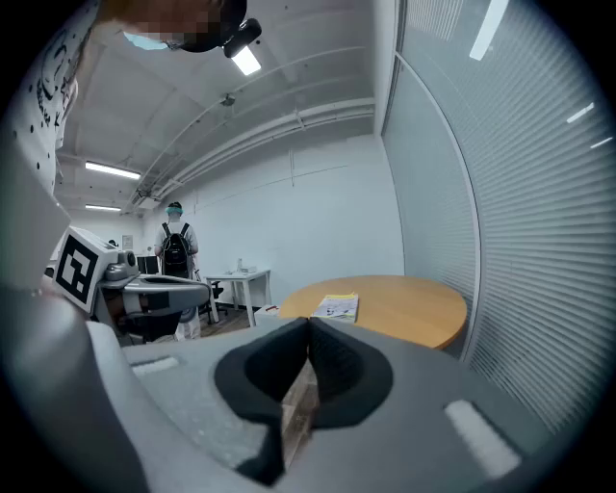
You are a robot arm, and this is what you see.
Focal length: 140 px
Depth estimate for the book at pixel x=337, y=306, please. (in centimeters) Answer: 65
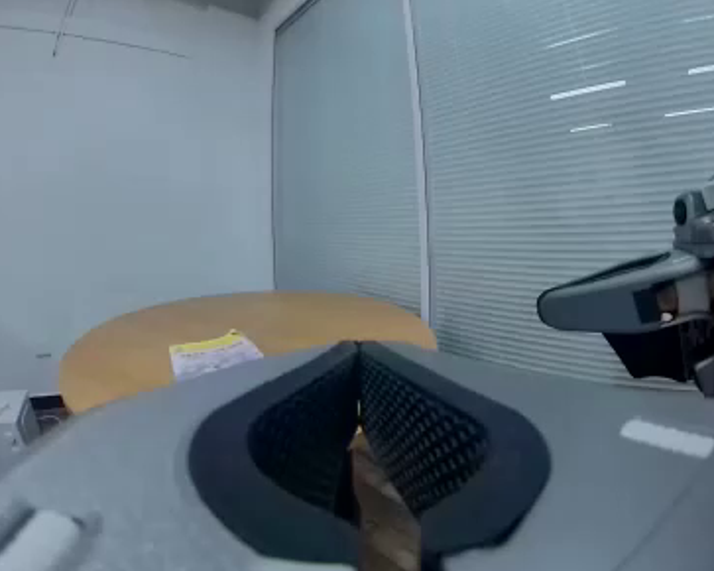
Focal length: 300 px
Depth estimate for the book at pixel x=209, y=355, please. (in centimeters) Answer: 66
